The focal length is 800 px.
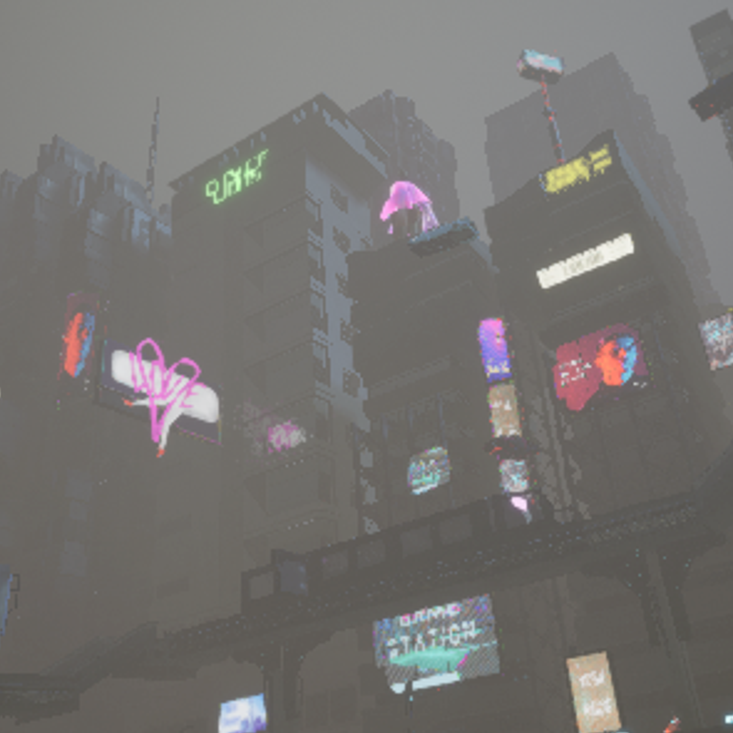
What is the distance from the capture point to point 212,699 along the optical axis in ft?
233

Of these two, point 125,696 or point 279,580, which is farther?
point 125,696

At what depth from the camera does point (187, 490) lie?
82.4 m

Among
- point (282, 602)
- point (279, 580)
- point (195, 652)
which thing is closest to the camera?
point (279, 580)

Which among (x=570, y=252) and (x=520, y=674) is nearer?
(x=520, y=674)

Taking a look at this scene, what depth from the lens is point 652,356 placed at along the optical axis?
53420 mm

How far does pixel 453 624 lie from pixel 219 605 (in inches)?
1107

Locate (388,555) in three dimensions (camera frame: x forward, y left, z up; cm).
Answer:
(4722, -155, -1122)

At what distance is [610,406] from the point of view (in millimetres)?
53857

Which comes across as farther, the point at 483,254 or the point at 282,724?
the point at 483,254

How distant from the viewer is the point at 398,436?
210 feet

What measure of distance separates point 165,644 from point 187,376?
32.0 m

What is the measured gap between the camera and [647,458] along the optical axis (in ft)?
168

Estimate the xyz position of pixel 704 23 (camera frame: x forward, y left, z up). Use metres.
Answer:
(57.68, -25.80, 26.03)

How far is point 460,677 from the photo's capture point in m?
52.3

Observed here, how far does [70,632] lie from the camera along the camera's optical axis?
83.0 metres

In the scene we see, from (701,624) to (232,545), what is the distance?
44372 millimetres

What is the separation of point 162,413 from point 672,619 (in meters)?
52.6

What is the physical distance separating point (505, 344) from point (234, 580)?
3275 centimetres

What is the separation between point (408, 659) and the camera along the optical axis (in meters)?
55.1

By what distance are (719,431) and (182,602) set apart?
5100cm

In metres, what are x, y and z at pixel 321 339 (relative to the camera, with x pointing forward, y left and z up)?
(80.59, 4.00, 2.65)

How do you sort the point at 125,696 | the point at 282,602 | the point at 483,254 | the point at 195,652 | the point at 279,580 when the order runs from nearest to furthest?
the point at 279,580, the point at 282,602, the point at 195,652, the point at 483,254, the point at 125,696
